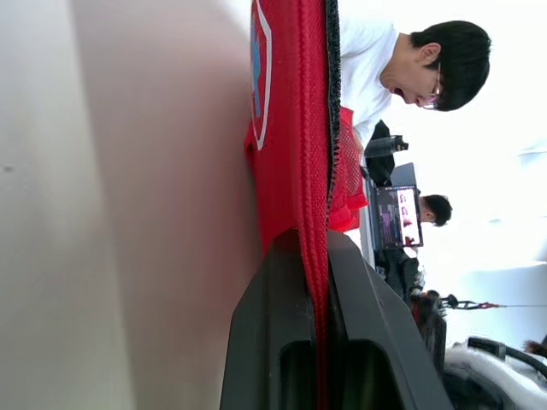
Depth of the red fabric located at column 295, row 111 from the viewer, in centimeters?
around 6.5 cm
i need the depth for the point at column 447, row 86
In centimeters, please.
around 88.3 cm
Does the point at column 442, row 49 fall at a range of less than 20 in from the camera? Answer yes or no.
no
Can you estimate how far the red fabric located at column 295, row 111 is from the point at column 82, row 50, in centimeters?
around 7.4 cm
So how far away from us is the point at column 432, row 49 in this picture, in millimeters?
around 876 mm
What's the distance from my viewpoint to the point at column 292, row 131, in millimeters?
around 66 mm
